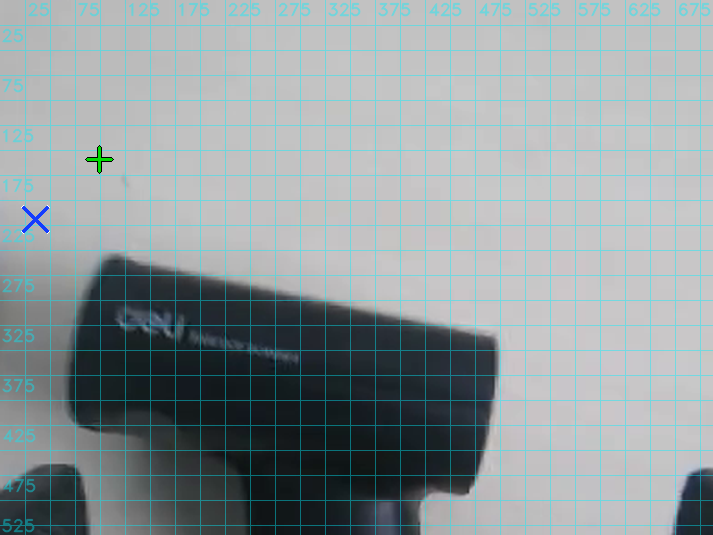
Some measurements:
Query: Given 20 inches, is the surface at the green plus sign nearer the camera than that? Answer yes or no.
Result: Yes.
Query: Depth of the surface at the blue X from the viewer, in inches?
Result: 11.6
